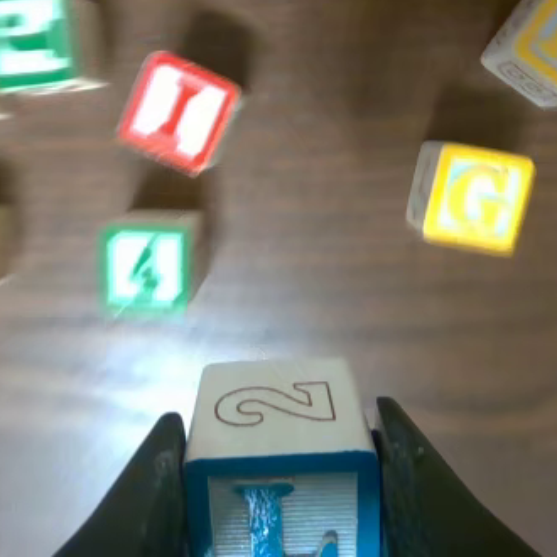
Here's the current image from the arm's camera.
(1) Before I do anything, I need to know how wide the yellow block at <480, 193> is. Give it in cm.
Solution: Just about 3.1 cm.
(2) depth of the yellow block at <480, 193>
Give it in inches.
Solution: 6.9 in, roughly.
